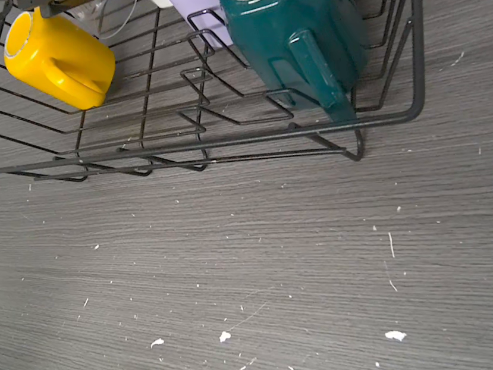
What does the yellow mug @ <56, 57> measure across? about 7.3 centimeters
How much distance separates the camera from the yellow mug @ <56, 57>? about 41.1 centimeters
